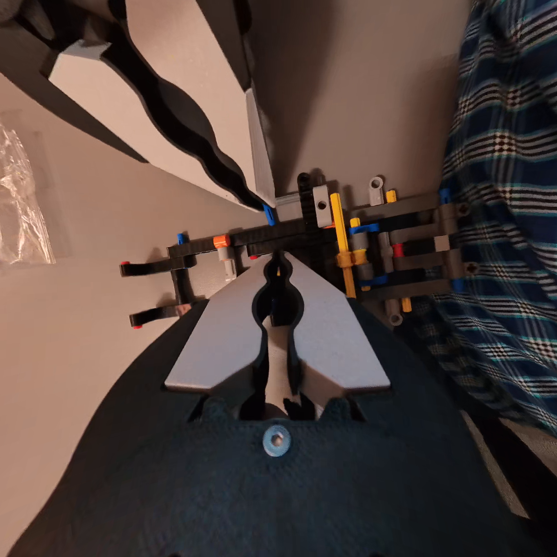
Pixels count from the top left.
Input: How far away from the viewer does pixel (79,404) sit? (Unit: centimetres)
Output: Around 20.1 centimeters
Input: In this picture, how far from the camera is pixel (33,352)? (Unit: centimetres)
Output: Around 20.0 centimeters
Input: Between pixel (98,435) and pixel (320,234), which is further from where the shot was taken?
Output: Pixel (320,234)
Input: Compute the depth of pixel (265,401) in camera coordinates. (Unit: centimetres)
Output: Around 17.6 centimeters
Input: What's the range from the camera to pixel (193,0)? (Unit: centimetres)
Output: Around 7.1 centimeters
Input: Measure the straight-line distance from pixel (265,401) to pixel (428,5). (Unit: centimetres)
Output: Around 26.8 centimeters
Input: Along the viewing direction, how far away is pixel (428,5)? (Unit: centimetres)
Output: Around 13.2 centimeters
